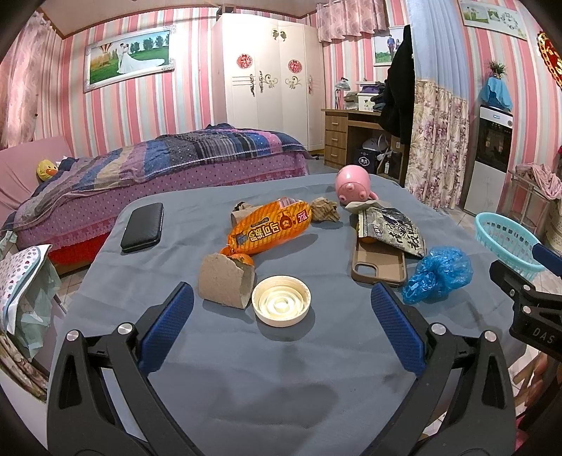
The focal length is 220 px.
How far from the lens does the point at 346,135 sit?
226.4cm

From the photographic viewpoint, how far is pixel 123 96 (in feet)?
6.354

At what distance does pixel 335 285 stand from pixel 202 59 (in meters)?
3.361

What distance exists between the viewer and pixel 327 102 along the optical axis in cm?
294.3

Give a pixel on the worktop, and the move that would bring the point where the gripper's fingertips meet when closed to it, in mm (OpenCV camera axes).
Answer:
(246, 368), offset (-31, 97, 32)

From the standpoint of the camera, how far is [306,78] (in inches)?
103.73

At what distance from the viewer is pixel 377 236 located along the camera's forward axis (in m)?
0.280

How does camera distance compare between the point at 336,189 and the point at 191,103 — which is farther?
the point at 191,103

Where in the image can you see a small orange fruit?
(242,259)

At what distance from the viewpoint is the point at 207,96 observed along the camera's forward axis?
102.57 inches

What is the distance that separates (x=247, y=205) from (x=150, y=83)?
3040 mm

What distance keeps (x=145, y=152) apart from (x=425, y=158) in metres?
1.804

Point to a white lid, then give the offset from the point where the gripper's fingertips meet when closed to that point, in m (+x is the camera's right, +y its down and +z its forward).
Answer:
[282,305], offset (0.002, 0.053, 0.089)

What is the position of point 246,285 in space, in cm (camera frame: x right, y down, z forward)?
(-3.7, 6.7, 22.7)

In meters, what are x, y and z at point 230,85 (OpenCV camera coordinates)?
(-0.607, -1.669, 2.186)

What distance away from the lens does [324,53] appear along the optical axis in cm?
257.2

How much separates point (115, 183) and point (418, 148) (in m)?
1.698

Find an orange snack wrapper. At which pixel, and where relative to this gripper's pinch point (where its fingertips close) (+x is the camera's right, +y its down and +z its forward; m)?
(269,228), offset (-0.017, -0.027, 0.197)

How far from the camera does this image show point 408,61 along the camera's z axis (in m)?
1.151

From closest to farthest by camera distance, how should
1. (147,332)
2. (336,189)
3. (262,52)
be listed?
1. (147,332)
2. (336,189)
3. (262,52)

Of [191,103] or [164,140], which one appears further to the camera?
[191,103]
